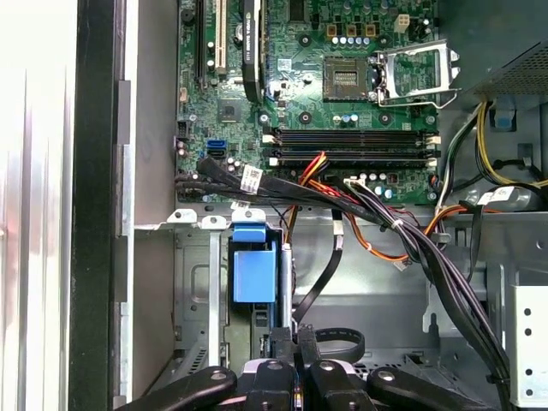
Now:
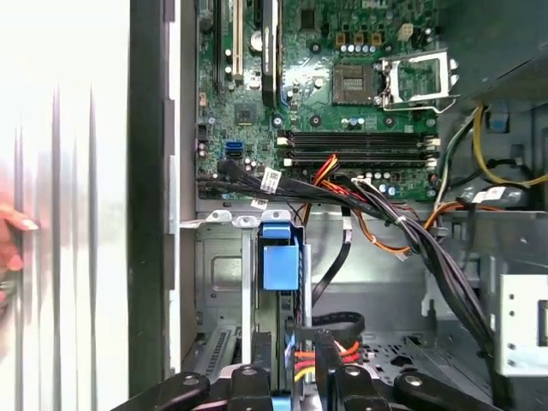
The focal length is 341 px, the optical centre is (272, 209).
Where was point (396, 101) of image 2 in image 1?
[392, 96]
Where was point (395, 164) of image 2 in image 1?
[391, 164]
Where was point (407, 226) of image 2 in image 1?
[404, 231]
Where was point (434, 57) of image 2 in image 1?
[433, 49]
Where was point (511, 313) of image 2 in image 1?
[527, 332]
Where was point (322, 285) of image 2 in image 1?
[311, 297]
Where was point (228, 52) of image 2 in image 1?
[210, 44]
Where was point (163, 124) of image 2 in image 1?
[116, 108]
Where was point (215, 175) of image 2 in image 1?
[195, 176]
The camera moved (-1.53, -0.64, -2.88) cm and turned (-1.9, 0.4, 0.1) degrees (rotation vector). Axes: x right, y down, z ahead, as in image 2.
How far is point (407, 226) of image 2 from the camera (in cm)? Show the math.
In image 1: (404, 231)
Lens distortion: small
Without the rotation = (404, 231) rotated by (1.9, -0.4, -0.1) degrees = (401, 219)
Disparity in y = 219 - 226 = -7 px, too small to triangulate
Depth by eye: about 27.6 cm
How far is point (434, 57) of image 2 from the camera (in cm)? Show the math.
In image 1: (433, 49)
Lens distortion: small
Without the rotation = (433, 49) rotated by (1.9, -0.4, -0.1) degrees = (432, 35)
Disparity in y = 35 - 57 = -22 px
Pixels from centre = 35 - 209 = -174 px
Depth = (focal length * move down - pixels from centre * move ahead) / disparity = (341 * (-0.64) - (-174) * (-2.88)) / (-22) = (-218.24 - 501.12) / (-22) = -719.36 / (-22) = 32.7 cm
